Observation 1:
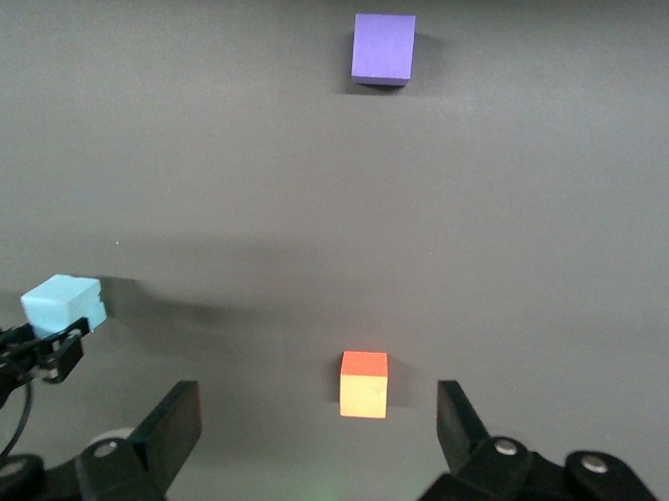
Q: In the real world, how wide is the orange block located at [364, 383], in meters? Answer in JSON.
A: {"answer_m": 0.063}
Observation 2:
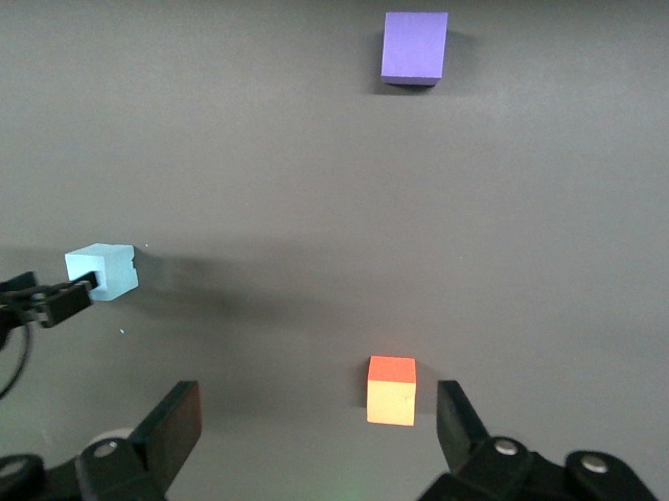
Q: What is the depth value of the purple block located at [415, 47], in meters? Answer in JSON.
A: {"answer_m": 0.400}
